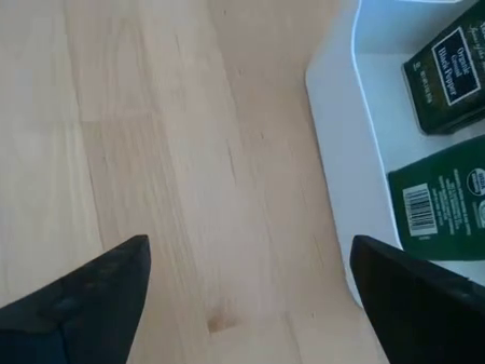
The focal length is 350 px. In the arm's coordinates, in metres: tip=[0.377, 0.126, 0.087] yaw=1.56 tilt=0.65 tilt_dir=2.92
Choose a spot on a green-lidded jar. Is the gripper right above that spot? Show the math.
Green-lidded jar: at (479, 196)
Where the gripper would land: (216, 270)
Offset right in the picture: about 0.108 m
Offset up in the picture: about 0.029 m
Picture right, in the arm's axes = (cos(yaw), sin(yaw)) = (cos(1.56), sin(1.56)) = (0.011, 1.000)
Picture up, in the arm's axes = (-sin(yaw), cos(yaw)) = (-1.000, 0.011)
Move = offset right * picture right + offset up * picture up = 0.108 * (0.011, 1.000) + 0.029 * (-1.000, 0.011) = (-0.028, 0.108) m
Goal = tip + move = (0.377, 0.126) + (-0.028, 0.108) = (0.349, 0.234) m
Distance to move = sqrt((-0.028)^2 + 0.108^2) = 0.112 m
Lined up (within 0.02 m)? 0.112 >= 0.02, so no
